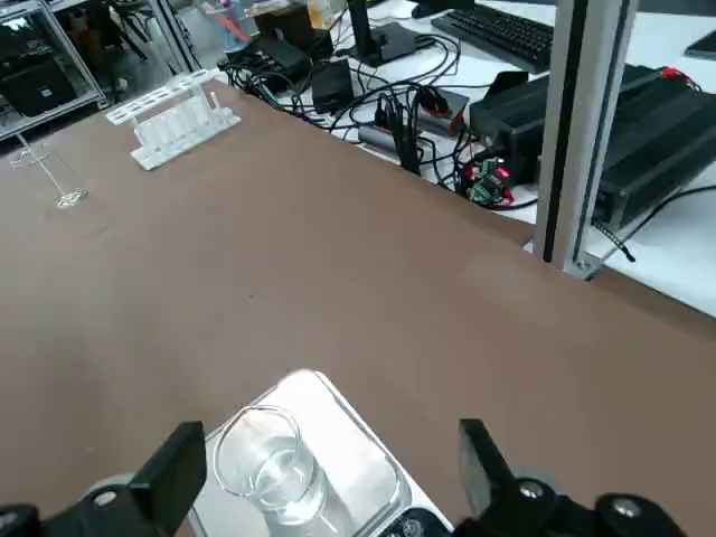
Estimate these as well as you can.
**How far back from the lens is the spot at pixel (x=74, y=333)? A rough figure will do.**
549mm, roughly.

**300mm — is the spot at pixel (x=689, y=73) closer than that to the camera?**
no

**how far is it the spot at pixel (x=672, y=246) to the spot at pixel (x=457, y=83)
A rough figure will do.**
Estimated: 538mm.

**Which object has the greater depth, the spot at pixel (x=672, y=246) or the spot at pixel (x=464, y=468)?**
It's the spot at pixel (x=672, y=246).

